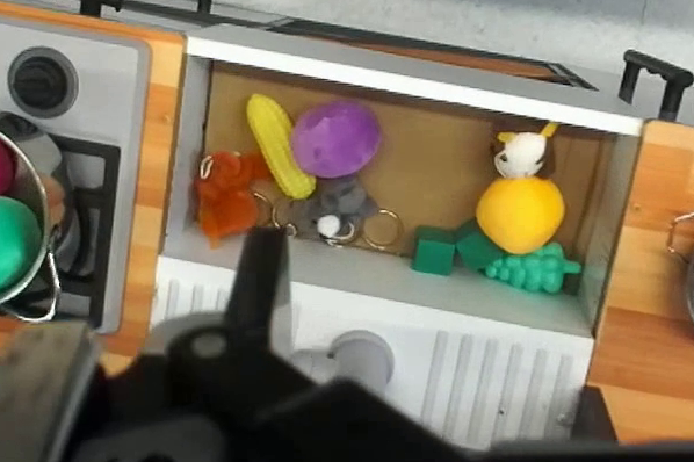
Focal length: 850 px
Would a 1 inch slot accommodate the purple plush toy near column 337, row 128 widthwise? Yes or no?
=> no
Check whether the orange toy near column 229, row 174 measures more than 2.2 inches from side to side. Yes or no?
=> no
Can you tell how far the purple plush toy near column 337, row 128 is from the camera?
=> 24.8 inches or so.
